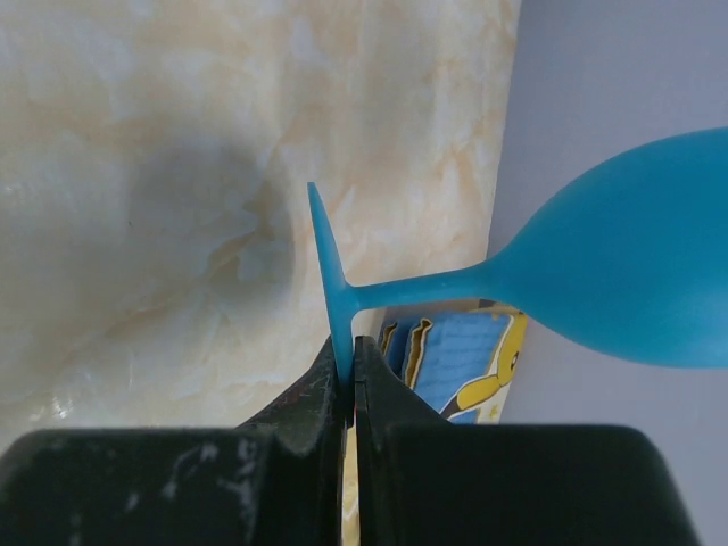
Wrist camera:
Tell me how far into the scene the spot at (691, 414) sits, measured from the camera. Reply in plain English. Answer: The camera's distance to the spot at (691, 414) comes out to 13.9 in.
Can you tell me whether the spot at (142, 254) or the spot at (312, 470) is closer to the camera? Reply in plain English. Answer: In this photo, of the spot at (142, 254) and the spot at (312, 470), the one closer to the camera is the spot at (312, 470).
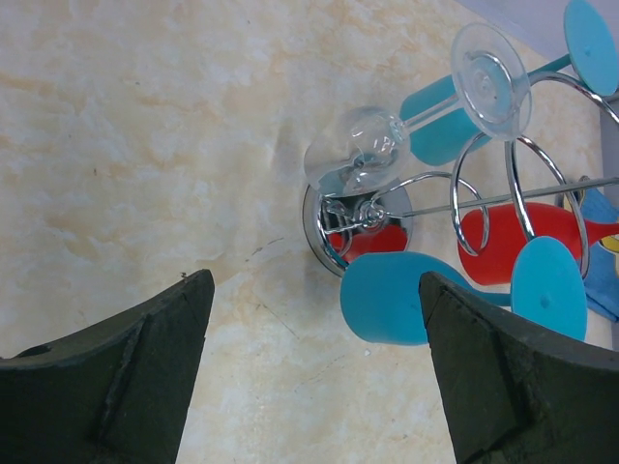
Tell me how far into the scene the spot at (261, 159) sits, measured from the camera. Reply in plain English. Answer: The camera's distance to the spot at (261, 159) comes out to 15.6 in.
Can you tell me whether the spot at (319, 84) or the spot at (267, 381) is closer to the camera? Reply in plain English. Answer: In this photo, of the spot at (319, 84) and the spot at (267, 381), the one closer to the camera is the spot at (267, 381).
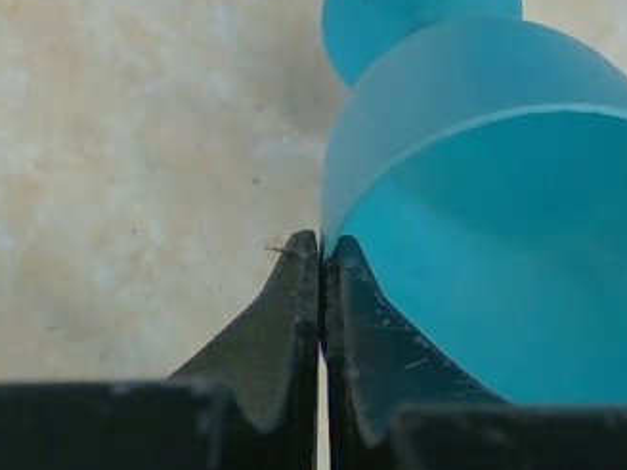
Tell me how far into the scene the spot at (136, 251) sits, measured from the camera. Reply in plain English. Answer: The camera's distance to the spot at (136, 251) comes out to 15.4 in.
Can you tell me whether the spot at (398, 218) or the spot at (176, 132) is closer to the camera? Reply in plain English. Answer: In this photo, of the spot at (398, 218) and the spot at (176, 132), the one closer to the camera is the spot at (398, 218).
